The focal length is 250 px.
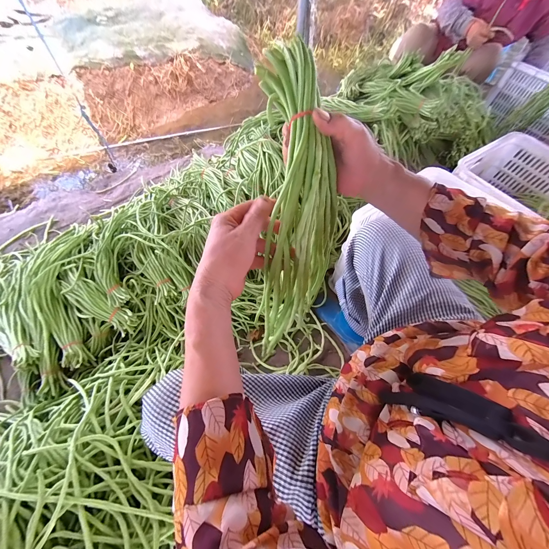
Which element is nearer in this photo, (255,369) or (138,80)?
(255,369)

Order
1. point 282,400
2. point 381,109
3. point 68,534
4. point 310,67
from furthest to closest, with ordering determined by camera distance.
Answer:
point 381,109, point 68,534, point 282,400, point 310,67

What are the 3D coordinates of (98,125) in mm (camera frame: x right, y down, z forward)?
(-1530, -1302, 2163)

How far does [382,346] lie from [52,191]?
8.213 feet

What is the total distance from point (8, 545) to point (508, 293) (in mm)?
878

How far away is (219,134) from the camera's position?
226.1cm

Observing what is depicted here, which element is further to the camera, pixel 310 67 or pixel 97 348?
pixel 97 348

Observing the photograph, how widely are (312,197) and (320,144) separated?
0.167 ft

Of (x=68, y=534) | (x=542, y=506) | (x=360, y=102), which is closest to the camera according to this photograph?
(x=542, y=506)

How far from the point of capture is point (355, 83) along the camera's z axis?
3.144ft

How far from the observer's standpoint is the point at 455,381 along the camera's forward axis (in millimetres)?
206

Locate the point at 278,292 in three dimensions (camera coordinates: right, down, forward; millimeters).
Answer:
(5, 22, 314)

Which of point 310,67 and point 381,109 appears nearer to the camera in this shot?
point 310,67

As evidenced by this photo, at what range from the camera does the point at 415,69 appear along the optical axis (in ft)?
2.910

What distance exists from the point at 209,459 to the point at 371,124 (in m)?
1.048

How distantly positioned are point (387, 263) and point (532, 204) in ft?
3.000

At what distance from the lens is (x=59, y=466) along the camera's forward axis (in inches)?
19.84

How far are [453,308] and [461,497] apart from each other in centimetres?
32.3

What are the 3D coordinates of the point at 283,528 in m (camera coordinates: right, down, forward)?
(0.007, 0.181, 0.176)

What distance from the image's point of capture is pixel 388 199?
30.7 centimetres

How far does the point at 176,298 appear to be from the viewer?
74.4 cm

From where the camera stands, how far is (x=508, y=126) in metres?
1.046

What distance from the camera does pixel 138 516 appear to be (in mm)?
478
